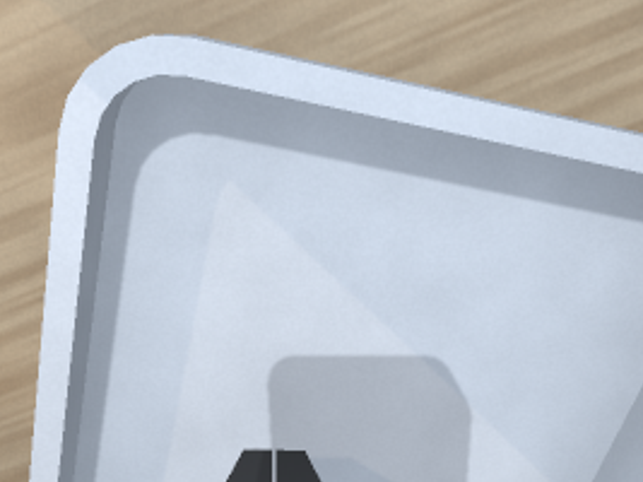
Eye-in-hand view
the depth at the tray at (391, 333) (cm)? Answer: Roughly 12.9 centimeters.
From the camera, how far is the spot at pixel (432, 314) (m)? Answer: Roughly 0.128 meters.
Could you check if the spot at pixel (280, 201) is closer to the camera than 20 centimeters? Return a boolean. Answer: True
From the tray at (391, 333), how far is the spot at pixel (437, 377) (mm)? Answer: Roughly 16 millimeters.
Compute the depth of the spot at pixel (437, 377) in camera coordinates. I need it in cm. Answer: Roughly 13.4 centimeters.
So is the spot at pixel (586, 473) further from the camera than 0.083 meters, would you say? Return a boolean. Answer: True
